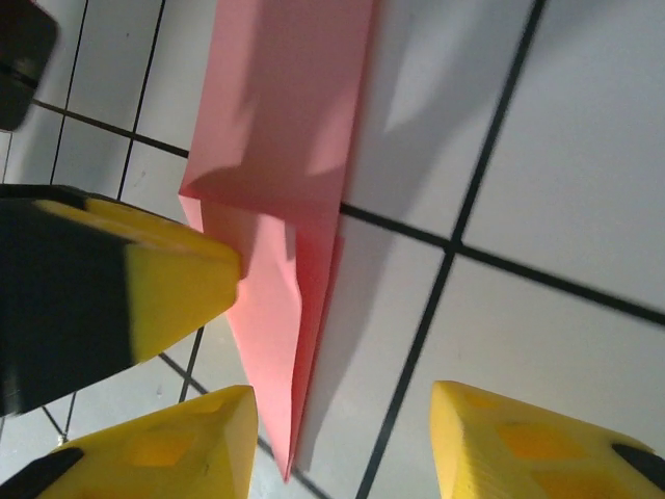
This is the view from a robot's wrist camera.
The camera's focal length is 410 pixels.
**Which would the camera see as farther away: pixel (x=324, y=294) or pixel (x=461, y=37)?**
Pixel (x=324, y=294)

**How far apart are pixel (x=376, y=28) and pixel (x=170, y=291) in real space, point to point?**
4 inches

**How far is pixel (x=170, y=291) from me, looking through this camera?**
5 inches

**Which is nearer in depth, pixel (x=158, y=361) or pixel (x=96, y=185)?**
Pixel (x=158, y=361)

